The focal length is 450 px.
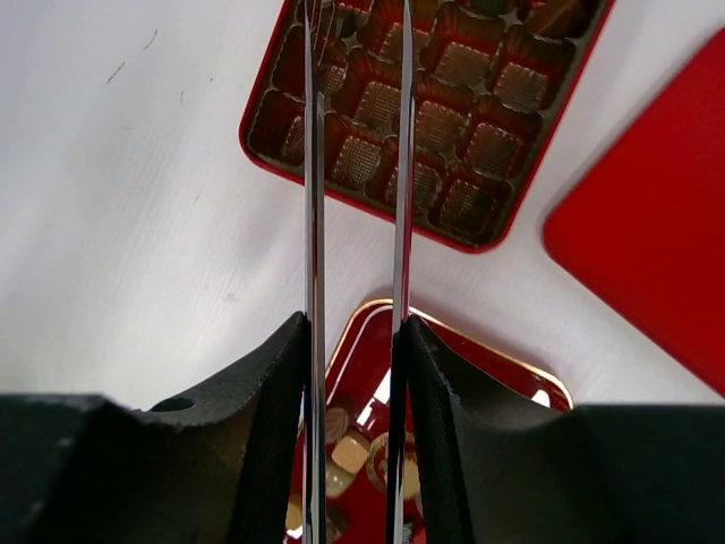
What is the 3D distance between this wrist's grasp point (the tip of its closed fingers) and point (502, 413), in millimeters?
82

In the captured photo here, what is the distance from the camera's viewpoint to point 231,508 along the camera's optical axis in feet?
0.21

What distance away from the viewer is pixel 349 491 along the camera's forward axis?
0.35 meters

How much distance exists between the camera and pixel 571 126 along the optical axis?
0.30 metres

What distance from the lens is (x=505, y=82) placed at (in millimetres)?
297

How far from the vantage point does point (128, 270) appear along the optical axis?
37.5cm

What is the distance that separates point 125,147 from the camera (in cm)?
36.7

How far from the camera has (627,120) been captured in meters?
0.29

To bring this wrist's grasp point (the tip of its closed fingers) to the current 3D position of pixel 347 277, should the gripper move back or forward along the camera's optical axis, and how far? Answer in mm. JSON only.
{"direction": "forward", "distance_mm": 189}

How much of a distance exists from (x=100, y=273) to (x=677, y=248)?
0.45 m

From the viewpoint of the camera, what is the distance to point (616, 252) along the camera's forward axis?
297 mm

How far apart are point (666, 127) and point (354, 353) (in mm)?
262

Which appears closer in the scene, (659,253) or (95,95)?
(659,253)

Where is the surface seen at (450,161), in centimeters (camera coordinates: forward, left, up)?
(30.8, -6.0, 7.6)

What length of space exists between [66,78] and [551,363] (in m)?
0.45

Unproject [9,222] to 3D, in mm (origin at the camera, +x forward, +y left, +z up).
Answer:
(396, 320, 44)

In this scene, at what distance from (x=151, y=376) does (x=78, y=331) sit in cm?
8.0

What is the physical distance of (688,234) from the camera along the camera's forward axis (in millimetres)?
287

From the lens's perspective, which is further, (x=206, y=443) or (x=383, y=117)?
(x=383, y=117)

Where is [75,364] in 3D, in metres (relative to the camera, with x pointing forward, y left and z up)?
(0.394, 0.259, -0.083)

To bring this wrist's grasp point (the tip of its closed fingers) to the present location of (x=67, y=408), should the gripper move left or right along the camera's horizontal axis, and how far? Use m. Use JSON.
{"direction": "left", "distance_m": 0.020}

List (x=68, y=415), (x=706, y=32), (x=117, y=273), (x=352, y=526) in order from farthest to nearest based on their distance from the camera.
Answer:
(x=117, y=273) → (x=352, y=526) → (x=706, y=32) → (x=68, y=415)

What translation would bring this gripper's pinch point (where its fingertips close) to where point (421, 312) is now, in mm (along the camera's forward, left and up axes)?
(176, -45, -12)

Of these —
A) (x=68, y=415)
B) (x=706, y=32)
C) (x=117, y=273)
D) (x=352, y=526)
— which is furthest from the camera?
(x=117, y=273)

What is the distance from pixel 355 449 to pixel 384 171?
0.21 m

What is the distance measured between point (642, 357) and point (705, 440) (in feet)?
1.05
